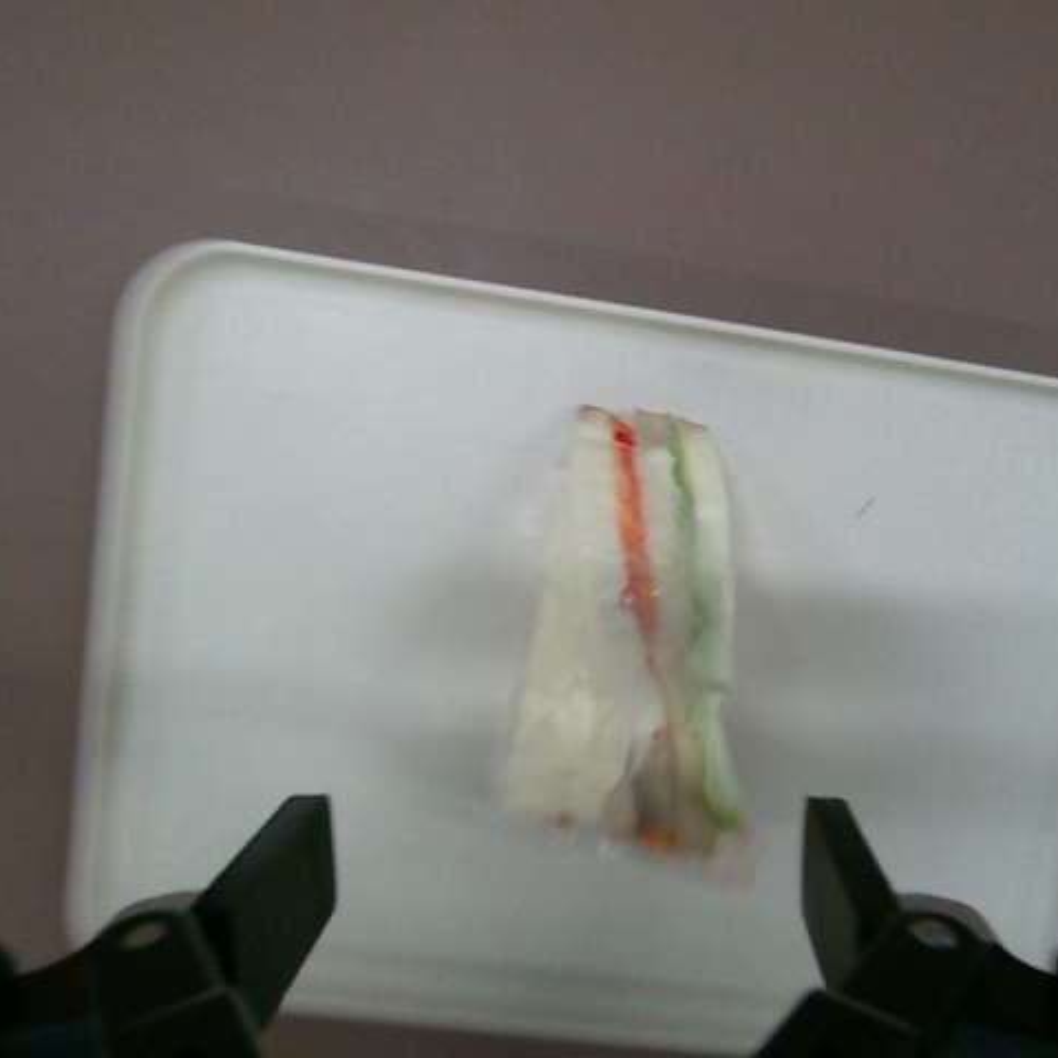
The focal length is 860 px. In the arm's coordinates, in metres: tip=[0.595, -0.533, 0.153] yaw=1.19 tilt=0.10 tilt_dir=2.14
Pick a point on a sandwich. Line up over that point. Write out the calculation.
Sandwich: pixel (637, 648)
Going straight down, the gripper lands at: (577, 654)
Offset right in the image ≈ 0.021 m
Offset up in the image ≈ 0.002 m
Image right, in the arm's axes = (cos(yaw), sin(yaw)) = (cos(1.19), sin(1.19)) = (0.372, 0.928)
Image up, in the arm's axes = (-sin(yaw), cos(yaw)) = (-0.928, 0.372)
Move = offset right × image right + offset up × image up = 0.021 × (0.372, 0.928) + 0.002 × (-0.928, 0.372) = (0.006, 0.020) m
New position = tip + move = (0.595, -0.533) + (0.006, 0.020) = (0.601, -0.513) m
Distance to move = √(0.006² + 0.020²) = 0.021 m
Lined up already (within 0.02 m)? 0.021 ≥ 0.02, so no
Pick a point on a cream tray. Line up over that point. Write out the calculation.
Cream tray: pixel (325, 553)
Going straight down, the gripper lands at: (577, 654)
Offset right in the image ≈ -0.086 m
Offset up in the image ≈ 0.038 m
Image right, in the arm's axes = (cos(yaw), sin(yaw)) = (cos(1.19), sin(1.19)) = (0.372, 0.928)
Image up, in the arm's axes = (-sin(yaw), cos(yaw)) = (-0.928, 0.372)
Move = offset right × image right + offset up × image up = -0.086 × (0.372, 0.928) + 0.038 × (-0.928, 0.372) = (-0.067, -0.066) m
New position = tip + move = (0.595, -0.533) + (-0.067, -0.066) = (0.528, -0.599) m
Distance to move = √((-0.067)² + (-0.066)²) = 0.094 m
Lined up already (within 0.02 m)? 0.094 ≥ 0.02, so no
